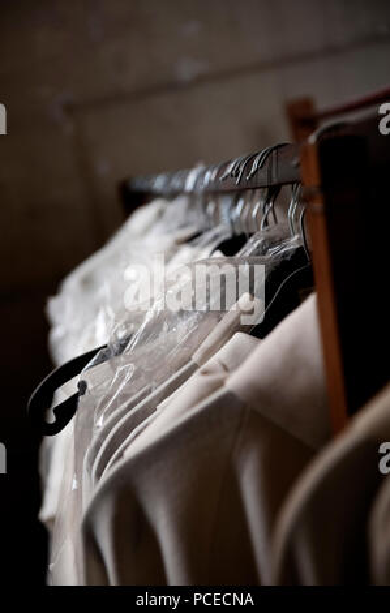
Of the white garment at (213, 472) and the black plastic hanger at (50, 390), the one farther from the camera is the black plastic hanger.
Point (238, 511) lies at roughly 88.0 cm from the camera.
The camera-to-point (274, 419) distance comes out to 84.8 cm.
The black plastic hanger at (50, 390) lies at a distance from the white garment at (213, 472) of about 38.6 cm.
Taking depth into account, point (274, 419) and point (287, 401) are 2.3 cm apart.
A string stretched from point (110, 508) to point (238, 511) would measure 13.4 cm.
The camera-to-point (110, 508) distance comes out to 86.2 cm.
